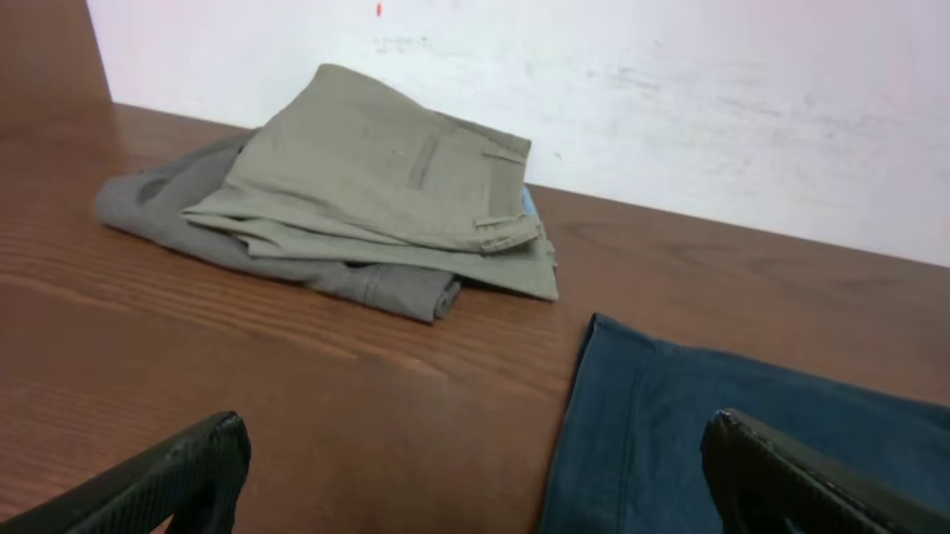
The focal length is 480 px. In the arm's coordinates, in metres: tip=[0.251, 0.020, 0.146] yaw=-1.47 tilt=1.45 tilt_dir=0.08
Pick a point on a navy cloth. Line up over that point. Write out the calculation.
Navy cloth: at (655, 386)
Going straight down, the gripper lands: below the image
Offset right in the image ~ 0.150 m
Offset up in the image ~ 0.173 m
Image right, in the arm's axes = (cos(yaw), sin(yaw)) = (cos(-1.47), sin(-1.47)) = (0.101, -0.995)
Image up, in the arm's axes = (-sin(yaw), cos(yaw)) = (0.995, 0.101)
Move = offset right * image right + offset up * image up = 0.150 * (0.101, -0.995) + 0.173 * (0.995, 0.101) = (0.187, -0.132) m
New position = tip + move = (0.251, 0.020) + (0.187, -0.132) = (0.438, -0.112) m
Length of the move = sqrt(0.187**2 + (-0.132)**2) = 0.229 m
Already lined up (within 0.02 m)? 0.229 >= 0.02, so no
